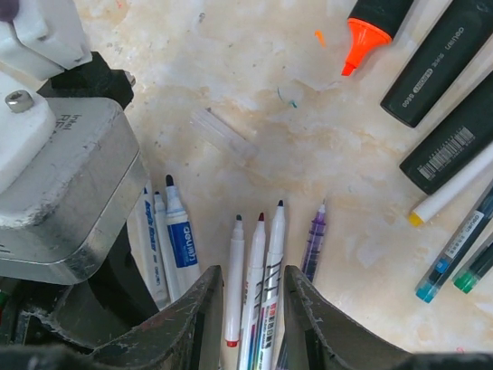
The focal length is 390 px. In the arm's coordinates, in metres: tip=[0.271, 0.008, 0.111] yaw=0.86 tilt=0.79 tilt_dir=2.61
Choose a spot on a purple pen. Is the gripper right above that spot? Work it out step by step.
Purple pen: at (318, 223)
Going straight down, the gripper lands at: (283, 239)
Gap right in the image ≈ 0.021 m
Gap up in the image ≈ 0.010 m
Image right, in the arm's axes = (cos(yaw), sin(yaw)) = (cos(0.86), sin(0.86)) = (0.652, 0.758)
Image up, in the arm's axes = (-sin(yaw), cos(yaw)) = (-0.758, 0.652)
Move = gap right * image right + gap up * image up = 0.021 * (0.652, 0.758) + 0.010 * (-0.758, 0.652) = (0.006, 0.022) m
Target = tip + move = (0.271, 0.008) + (0.006, 0.022) = (0.277, 0.030) m
Length of the move = sqrt(0.006^2 + 0.022^2) = 0.023 m
Lined up (within 0.02 m)? 0.023 >= 0.02, so no
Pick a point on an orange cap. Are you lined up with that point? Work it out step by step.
Orange cap: at (369, 36)
Going straight down, the gripper lands at: (283, 239)
Gap right in the image ≈ 0.047 m
Gap up in the image ≈ 0.114 m
Image right, in the arm's axes = (cos(yaw), sin(yaw)) = (cos(0.86), sin(0.86)) = (0.652, 0.758)
Image up, in the arm's axes = (-sin(yaw), cos(yaw)) = (-0.758, 0.652)
Move = gap right * image right + gap up * image up = 0.047 * (0.652, 0.758) + 0.114 * (-0.758, 0.652) = (-0.056, 0.110) m
Target = tip + move = (0.271, 0.008) + (-0.056, 0.110) = (0.215, 0.118) m
Length of the move = sqrt((-0.056)^2 + 0.110^2) = 0.123 m
Lined up (within 0.02 m)? 0.123 >= 0.02, so no
